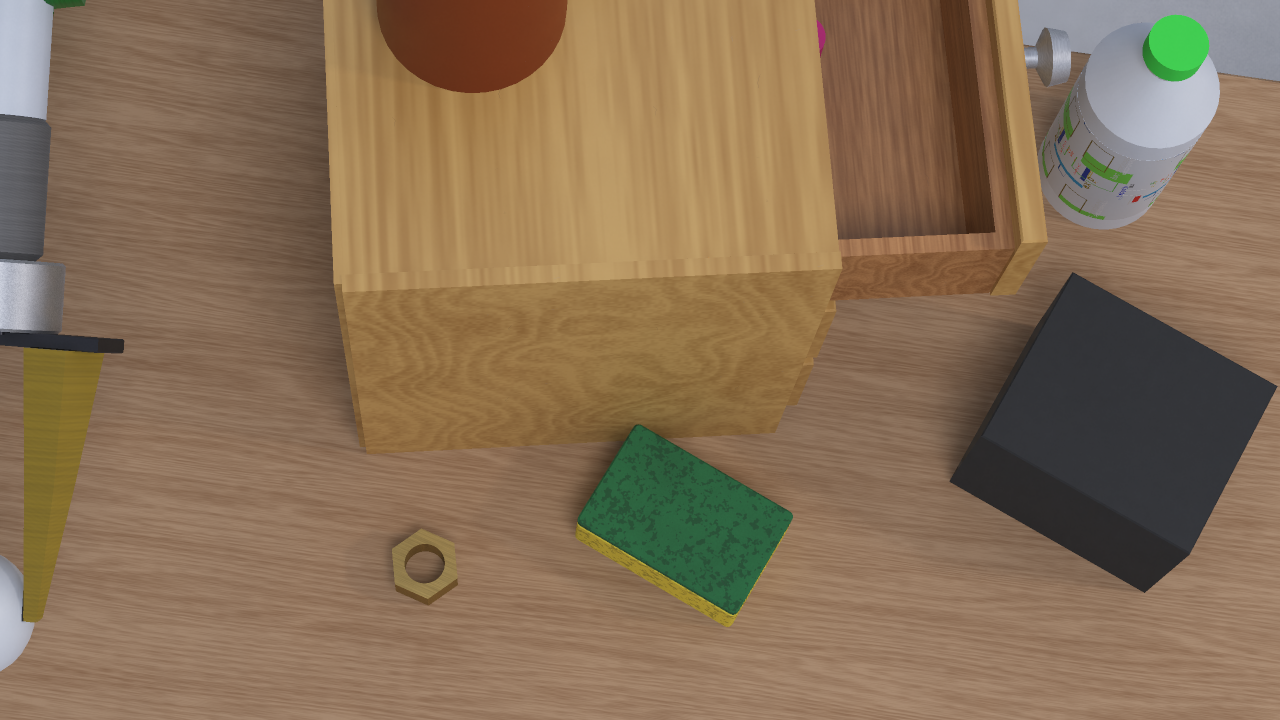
Q1. What distance separates the nut at (415, 547) from the sponge at (682, 525)?
Options: 0.22 m | 0.36 m | 0.09 m | 0.14 m
A1. 0.14 m

Q2. Measure how far the bottle at (1129, 122) and the box at (1114, 434) are from each other.
Options: 0.28 m | 0.16 m
A2. 0.16 m

Q3. So how far is the spot at (422, 245) from the spot at (818, 275)?
Options: 0.17 m | 0.11 m | 0.28 m | 0.07 m
A3. 0.17 m

Q4. depth of the nut at (415, 547)
Options: 1.32 m | 2.66 m
A4. 1.32 m

